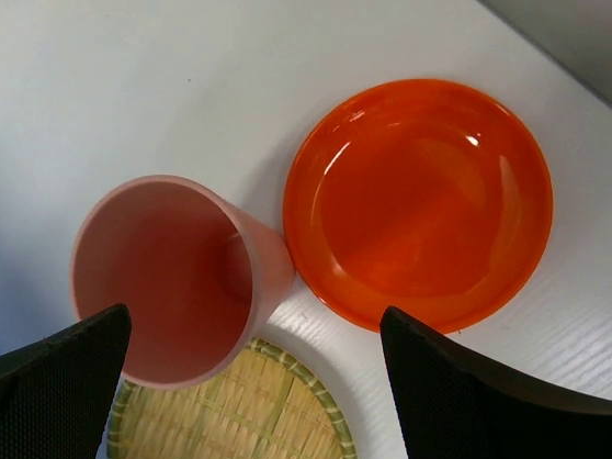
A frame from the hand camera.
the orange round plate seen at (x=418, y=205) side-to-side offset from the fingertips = right by 0.095 m
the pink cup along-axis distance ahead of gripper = 0.094 m
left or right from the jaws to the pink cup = left
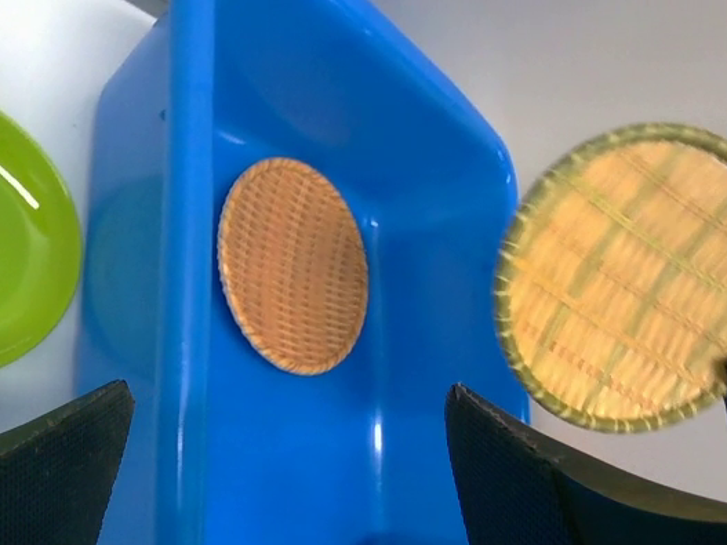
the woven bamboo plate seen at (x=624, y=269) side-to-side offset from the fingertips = right by 0.188 m
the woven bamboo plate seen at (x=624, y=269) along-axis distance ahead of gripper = 0.143 m
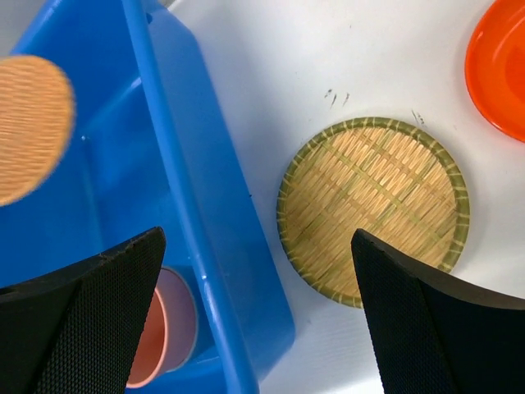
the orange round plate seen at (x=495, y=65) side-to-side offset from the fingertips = right by 0.190 m
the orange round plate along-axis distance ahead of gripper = 0.170 m
